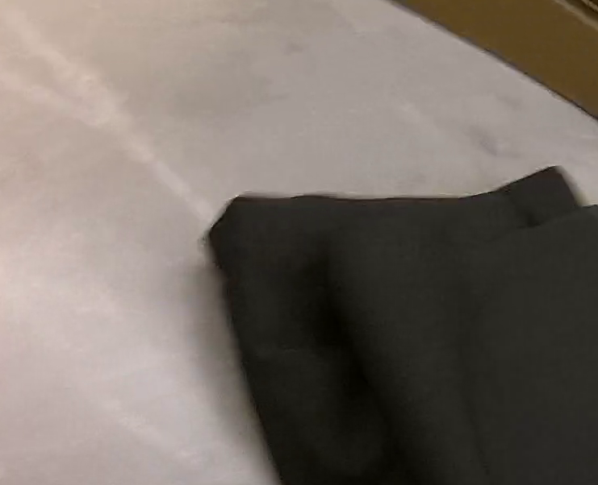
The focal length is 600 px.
[request] I'd like to know the distance between the long sideboard at (513, 8) and the surface at (396, 394).
1: 1.199 meters
2: 2.591 meters
[reply] 1: 1.199 meters
[request] Which would the camera see as farther away: the surface at (396, 394) or the long sideboard at (513, 8)?
1: the long sideboard at (513, 8)
2: the surface at (396, 394)
[reply] 1: the long sideboard at (513, 8)
[request] Which one's further back, the surface at (255, 267) or the surface at (211, 474)?
1: the surface at (211, 474)
2: the surface at (255, 267)
[reply] 2: the surface at (255, 267)
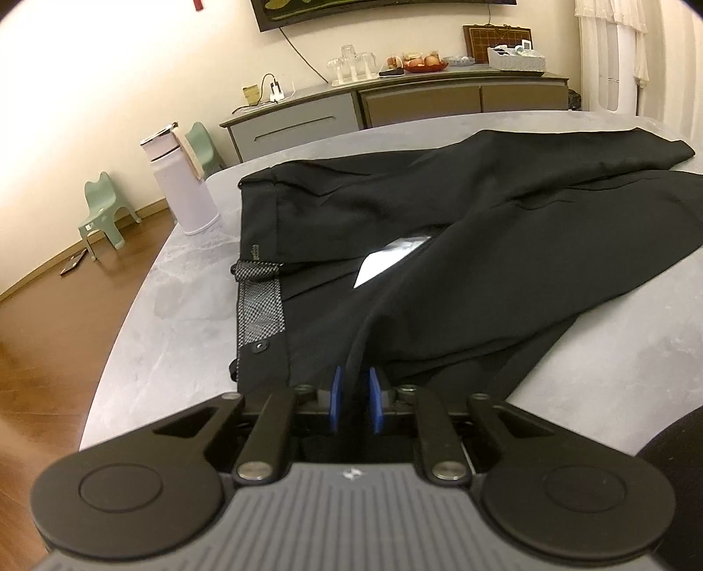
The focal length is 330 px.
[request] I'd like to know the distance between the surface at (579, 62) and the flask at (182, 184).
1: 0.219 meters
2: 2.302 meters
3: 0.479 meters
4: 1.051 meters
[reply] 2: 2.302 meters
[request] Which would the camera see as farther away: the table at (175, 281) or the surface at (186, 86)?
1: the table at (175, 281)
2: the surface at (186, 86)
[reply] 2: the surface at (186, 86)
[request] Which one's further back, the flask at (182, 184) or the surface at (112, 224)?
1: the surface at (112, 224)
2: the flask at (182, 184)
[reply] 1: the surface at (112, 224)
